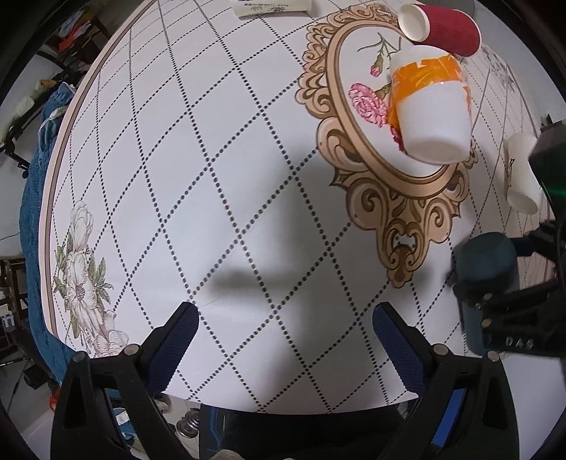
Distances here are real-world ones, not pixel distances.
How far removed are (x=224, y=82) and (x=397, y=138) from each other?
0.36 meters

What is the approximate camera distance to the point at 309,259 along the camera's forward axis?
34.8 cm

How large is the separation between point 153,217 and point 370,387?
1.779ft

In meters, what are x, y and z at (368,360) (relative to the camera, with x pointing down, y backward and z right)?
(0.231, -0.356, 0.159)

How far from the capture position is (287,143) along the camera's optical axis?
0.34m

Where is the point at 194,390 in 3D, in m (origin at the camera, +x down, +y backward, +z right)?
(0.305, -0.338, -0.190)

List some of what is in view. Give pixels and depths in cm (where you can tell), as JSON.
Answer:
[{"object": "white patterned tablecloth", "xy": [212, 176], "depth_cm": 33.8}, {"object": "red cup", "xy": [442, 28]}]

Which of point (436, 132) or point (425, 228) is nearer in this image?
point (436, 132)

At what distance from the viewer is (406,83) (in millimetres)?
248

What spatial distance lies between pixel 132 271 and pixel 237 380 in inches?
11.24

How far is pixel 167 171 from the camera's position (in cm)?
33.2

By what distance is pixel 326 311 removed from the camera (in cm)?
35.0

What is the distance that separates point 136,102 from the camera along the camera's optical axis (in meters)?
0.32

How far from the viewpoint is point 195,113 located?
0.33m

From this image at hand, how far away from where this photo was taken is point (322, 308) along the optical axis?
35.0cm

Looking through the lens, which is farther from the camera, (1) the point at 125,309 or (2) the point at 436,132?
(1) the point at 125,309

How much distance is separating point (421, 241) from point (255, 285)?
0.32 m

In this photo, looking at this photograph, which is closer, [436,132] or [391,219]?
[436,132]
